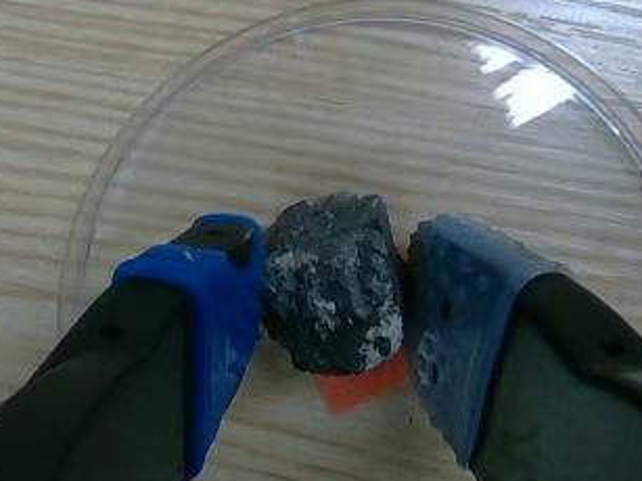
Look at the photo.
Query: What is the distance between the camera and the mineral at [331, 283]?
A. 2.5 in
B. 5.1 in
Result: B
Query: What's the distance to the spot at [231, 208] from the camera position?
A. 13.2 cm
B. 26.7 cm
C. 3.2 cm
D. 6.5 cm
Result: A
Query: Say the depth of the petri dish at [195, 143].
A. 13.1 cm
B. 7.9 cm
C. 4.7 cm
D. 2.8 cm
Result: A
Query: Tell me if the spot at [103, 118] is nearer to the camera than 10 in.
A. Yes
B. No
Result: A
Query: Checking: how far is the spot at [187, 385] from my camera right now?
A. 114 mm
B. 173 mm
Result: A
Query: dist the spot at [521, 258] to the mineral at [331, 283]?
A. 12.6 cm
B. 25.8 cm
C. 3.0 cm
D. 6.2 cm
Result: C
